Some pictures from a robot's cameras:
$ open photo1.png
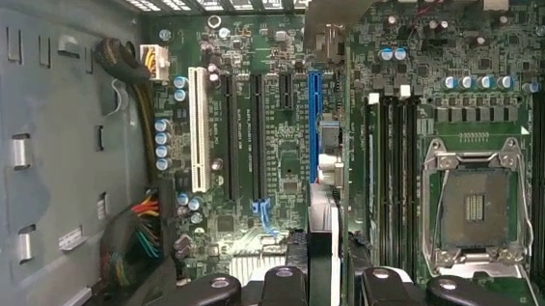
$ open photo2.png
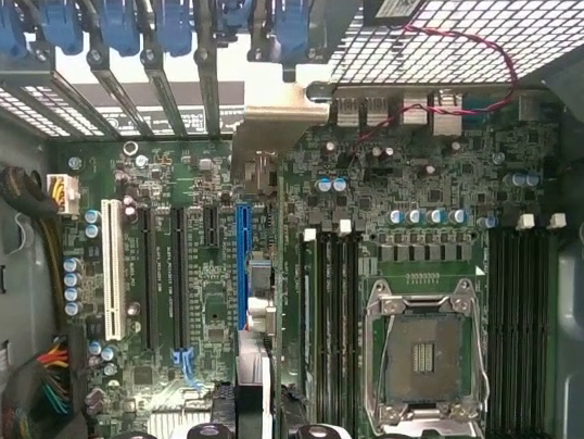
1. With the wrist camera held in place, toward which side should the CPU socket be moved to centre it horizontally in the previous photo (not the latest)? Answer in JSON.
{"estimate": "left"}
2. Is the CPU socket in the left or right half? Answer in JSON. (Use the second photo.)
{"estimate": "right"}
